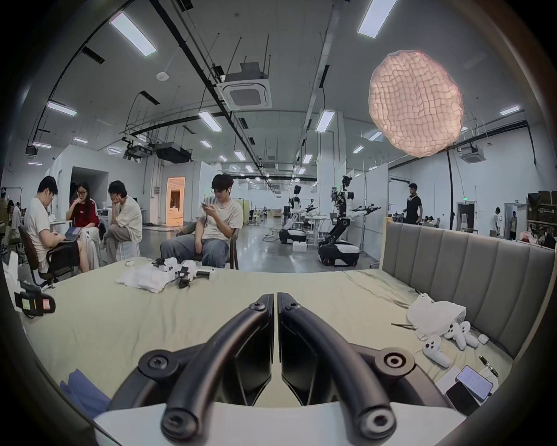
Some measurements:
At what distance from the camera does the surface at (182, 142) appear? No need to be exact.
Approximately 613cm
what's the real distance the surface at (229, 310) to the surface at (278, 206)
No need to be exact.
Approximately 731cm
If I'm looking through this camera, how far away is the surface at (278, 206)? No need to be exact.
Approximately 779cm
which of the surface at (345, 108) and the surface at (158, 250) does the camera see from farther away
The surface at (345, 108)
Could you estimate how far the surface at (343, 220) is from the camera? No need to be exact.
Approximately 265cm
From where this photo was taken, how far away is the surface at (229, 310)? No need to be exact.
Approximately 58cm
